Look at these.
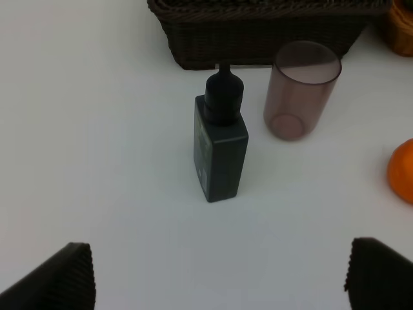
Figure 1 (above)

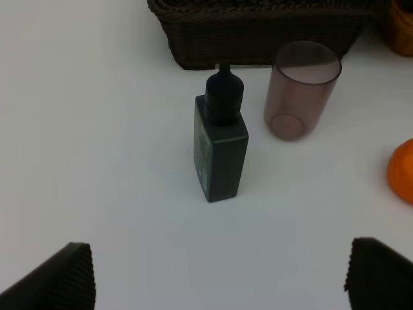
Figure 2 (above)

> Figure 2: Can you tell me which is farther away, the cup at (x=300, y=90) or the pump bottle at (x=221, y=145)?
cup
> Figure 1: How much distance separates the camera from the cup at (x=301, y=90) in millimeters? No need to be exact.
389
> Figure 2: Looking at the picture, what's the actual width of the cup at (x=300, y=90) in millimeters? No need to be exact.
65
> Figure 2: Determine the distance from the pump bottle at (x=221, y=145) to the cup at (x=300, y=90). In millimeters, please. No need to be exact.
112
